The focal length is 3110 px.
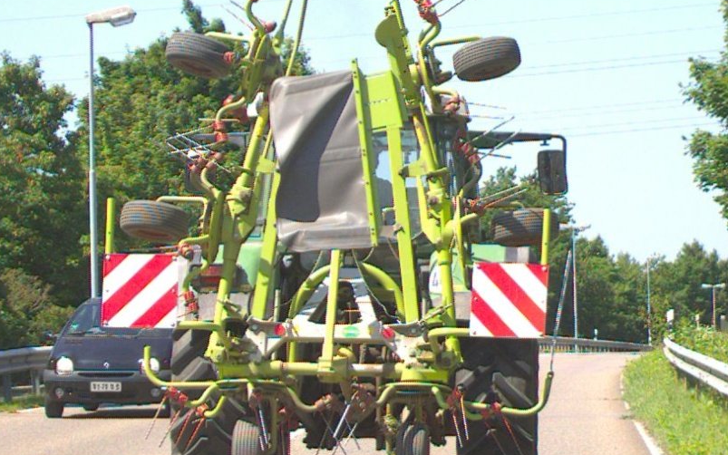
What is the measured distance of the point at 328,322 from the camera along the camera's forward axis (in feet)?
58.2

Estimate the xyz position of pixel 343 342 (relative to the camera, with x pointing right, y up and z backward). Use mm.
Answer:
(-115, -642, -17426)

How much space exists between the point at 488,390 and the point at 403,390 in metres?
0.55

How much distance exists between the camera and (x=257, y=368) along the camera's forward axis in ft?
57.7

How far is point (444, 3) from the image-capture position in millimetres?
17446

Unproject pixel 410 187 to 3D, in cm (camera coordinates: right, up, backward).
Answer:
(26, 23, -1756)

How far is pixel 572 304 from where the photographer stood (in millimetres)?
16832

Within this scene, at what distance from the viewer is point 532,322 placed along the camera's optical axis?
1691 centimetres

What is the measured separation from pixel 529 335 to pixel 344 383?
127cm

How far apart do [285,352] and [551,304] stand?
169 cm

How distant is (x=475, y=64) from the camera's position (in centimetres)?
1824

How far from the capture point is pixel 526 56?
59.1 feet

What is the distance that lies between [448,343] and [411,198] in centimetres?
84

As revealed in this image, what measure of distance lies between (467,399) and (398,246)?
2136 millimetres

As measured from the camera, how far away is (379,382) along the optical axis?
19.1 meters

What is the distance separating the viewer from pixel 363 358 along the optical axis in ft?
57.7

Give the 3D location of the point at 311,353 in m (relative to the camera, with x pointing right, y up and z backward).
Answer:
(-0.32, -0.75, -18.62)

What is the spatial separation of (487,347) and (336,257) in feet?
7.93
